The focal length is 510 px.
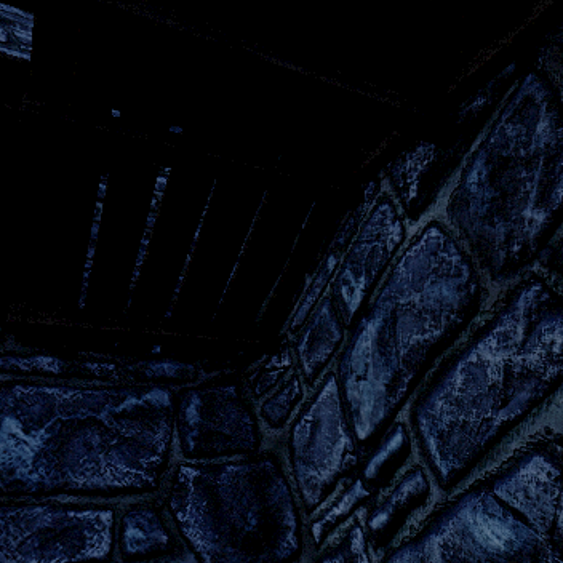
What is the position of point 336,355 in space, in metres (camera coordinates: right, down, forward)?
(0.34, 0.44, 2.98)

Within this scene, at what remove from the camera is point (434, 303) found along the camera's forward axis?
2.24 meters

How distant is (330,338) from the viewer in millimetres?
3076

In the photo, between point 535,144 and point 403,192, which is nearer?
point 535,144

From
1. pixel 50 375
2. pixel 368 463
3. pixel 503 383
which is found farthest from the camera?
pixel 50 375

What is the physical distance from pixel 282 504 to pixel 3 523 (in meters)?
1.57

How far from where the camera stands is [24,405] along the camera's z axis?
11.3ft

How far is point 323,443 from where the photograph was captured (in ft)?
9.74

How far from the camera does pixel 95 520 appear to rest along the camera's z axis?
3058 millimetres

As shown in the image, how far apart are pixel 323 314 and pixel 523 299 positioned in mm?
1542

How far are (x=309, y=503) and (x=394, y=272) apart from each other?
1508mm

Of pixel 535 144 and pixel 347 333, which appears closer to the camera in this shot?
pixel 535 144

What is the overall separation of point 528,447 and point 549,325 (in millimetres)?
422

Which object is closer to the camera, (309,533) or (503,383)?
(503,383)

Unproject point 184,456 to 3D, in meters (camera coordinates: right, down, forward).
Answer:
(-0.65, 1.21, 3.55)

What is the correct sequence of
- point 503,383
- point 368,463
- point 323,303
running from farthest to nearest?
1. point 323,303
2. point 368,463
3. point 503,383

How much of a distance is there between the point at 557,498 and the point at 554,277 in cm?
72

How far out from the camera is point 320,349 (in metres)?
3.17

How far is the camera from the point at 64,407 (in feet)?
11.6

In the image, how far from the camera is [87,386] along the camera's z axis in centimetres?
369

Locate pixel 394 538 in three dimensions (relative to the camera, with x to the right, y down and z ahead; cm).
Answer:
(52, 117, 226)

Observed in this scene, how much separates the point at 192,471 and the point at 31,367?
1328 millimetres

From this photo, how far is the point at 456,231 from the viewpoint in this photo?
2167 mm
